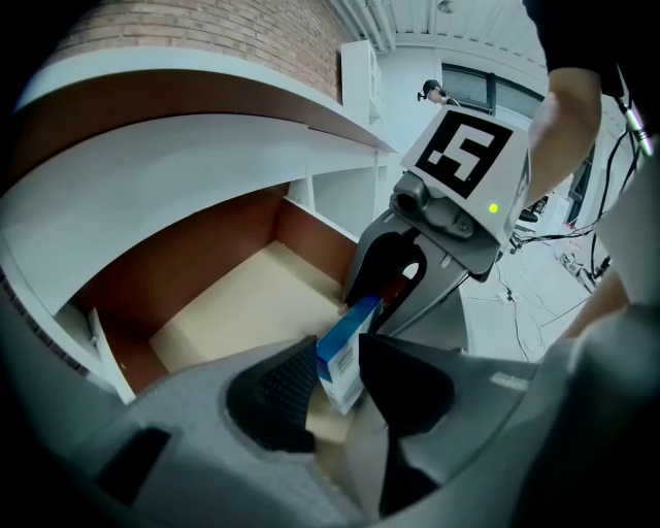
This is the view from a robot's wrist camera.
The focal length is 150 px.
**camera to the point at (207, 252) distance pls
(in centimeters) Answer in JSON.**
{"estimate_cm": 16.7}

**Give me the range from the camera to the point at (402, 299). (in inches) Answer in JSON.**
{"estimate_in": 5.0}

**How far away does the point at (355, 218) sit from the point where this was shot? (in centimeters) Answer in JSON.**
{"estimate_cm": 78.7}

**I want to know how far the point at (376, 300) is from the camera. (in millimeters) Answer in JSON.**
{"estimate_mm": 152}

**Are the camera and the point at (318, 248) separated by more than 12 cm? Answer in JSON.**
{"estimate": true}

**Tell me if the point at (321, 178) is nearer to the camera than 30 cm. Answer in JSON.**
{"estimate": false}

